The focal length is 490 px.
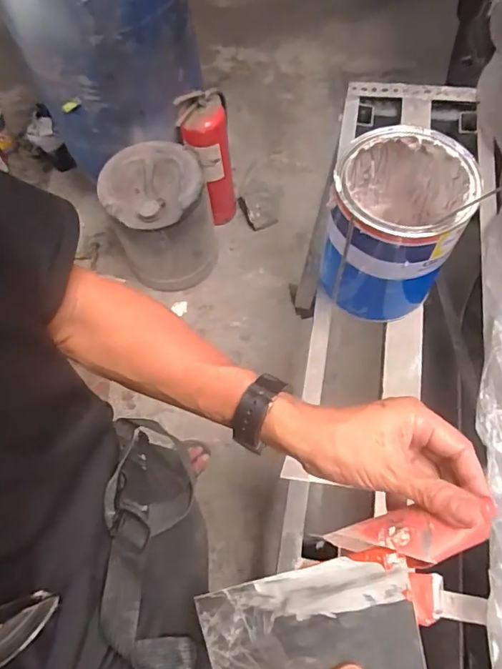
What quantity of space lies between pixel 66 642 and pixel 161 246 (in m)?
1.290

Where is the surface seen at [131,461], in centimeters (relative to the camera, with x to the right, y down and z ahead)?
(-9.2, 9.8, 37.6)

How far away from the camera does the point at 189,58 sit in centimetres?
137.3

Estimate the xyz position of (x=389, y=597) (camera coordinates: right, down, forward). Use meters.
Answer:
(0.089, 0.168, 0.313)

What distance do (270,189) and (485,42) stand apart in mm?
844

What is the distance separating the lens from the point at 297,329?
5.289 feet

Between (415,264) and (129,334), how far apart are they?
1.166ft

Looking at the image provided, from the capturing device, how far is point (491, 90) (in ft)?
2.795

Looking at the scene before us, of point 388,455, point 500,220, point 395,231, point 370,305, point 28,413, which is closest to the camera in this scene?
point 28,413

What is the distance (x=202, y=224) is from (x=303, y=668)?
1325 mm

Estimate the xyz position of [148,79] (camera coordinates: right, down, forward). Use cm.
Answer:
(-28.8, -71.5, 137.2)

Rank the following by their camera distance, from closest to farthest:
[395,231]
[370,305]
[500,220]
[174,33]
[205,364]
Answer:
[205,364]
[395,231]
[370,305]
[500,220]
[174,33]

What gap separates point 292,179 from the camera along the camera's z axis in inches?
77.35

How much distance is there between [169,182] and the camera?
4.785 ft

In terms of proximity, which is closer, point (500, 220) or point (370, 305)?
point (370, 305)

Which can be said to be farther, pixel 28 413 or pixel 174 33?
pixel 174 33

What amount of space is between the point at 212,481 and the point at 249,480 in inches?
4.55

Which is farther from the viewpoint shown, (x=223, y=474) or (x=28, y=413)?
(x=223, y=474)

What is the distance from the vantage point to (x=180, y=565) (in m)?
0.387

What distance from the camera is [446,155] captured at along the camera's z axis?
595mm

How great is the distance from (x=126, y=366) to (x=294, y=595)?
20.7 cm

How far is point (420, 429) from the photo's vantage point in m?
0.350

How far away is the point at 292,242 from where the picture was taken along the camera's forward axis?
1787 mm
